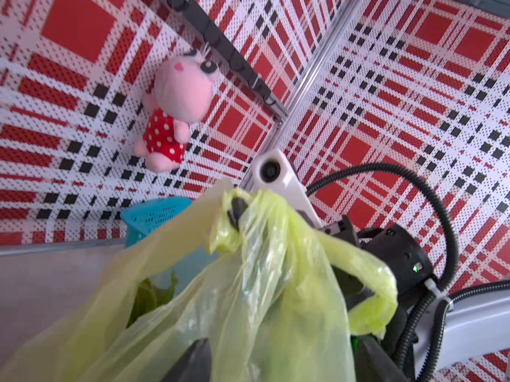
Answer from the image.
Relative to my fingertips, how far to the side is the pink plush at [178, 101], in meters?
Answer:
0.166 to the left
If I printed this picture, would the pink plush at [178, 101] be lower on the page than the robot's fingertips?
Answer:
no
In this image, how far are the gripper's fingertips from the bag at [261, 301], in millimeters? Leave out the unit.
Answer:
23
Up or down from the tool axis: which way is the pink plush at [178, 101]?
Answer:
up
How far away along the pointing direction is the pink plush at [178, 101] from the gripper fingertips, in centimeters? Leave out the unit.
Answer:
37.0
